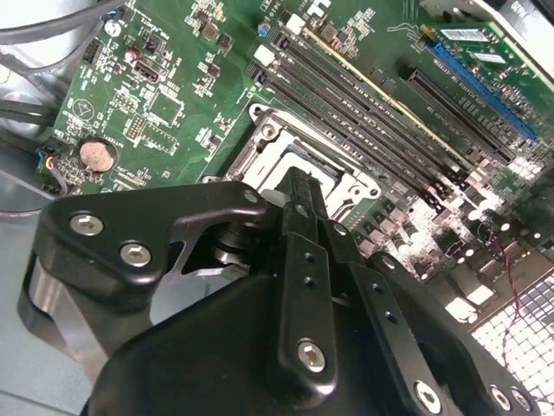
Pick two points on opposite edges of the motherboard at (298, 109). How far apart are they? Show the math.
True span ≈ 30.2 cm
Endpoints: (83, 56), (547, 172)
Apparent span = √((547 − 83)² + (172 − 56)²) = 478 px
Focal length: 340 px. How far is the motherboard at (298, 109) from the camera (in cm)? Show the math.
Depth = focal length × true span / apparent span = 340 × 30.2 / 478 = 21.5 cm
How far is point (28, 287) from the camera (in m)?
0.076
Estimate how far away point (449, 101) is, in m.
0.198
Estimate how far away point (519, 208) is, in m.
0.244
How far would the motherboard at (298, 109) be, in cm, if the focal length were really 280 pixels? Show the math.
Depth = focal length × true span / apparent span = 280 × 30.2 / 478 = 17.7 cm
